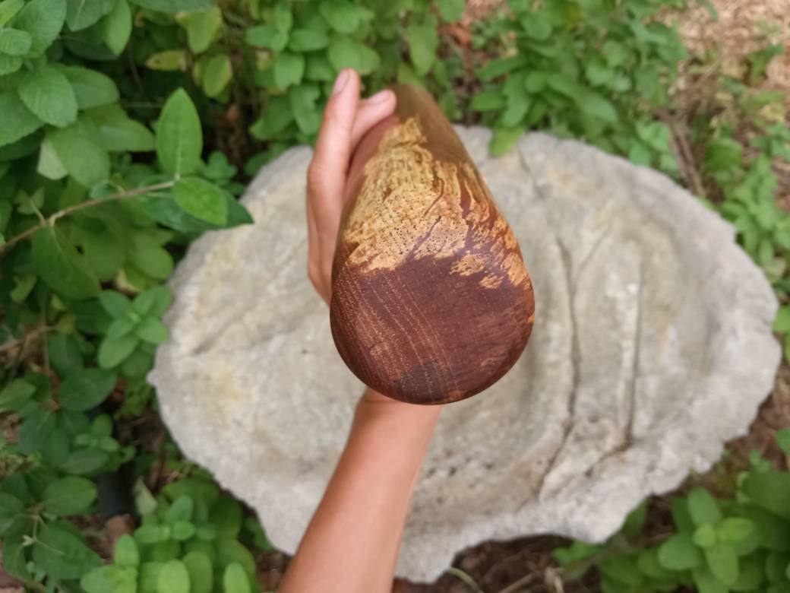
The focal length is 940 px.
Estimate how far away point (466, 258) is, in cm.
52.5
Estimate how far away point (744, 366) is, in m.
0.834
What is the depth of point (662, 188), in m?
0.920
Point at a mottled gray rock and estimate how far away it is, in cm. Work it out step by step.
Location: (545, 422)
Endpoints: (160, 389), (767, 332)
Apparent size = sqrt((767 - 160)^2 + (389 - 332)^2) = 610 px
True size ≈ 58.0 cm
Distance = focal length * true size / apparent size = 940 * 58.0 / 610 = 89.4 cm
